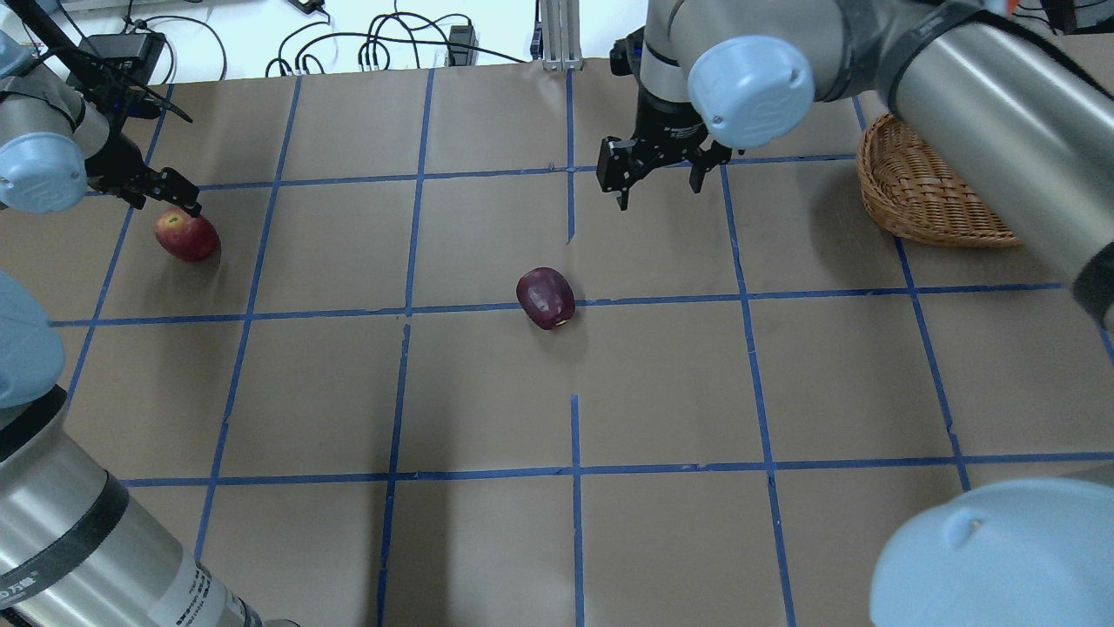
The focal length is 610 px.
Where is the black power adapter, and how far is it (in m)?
(131, 59), 1.226 m
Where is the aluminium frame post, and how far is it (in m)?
(560, 19), 0.973 m
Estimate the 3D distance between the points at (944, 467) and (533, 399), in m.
0.53
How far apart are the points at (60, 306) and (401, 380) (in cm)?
56.5
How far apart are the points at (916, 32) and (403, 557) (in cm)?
73.8
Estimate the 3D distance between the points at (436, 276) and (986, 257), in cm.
80.0
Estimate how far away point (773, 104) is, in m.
0.41
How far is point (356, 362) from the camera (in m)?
0.86
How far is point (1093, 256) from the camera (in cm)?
29.7
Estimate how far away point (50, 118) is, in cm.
62.1
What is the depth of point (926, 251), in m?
0.89
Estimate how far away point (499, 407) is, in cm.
82.8
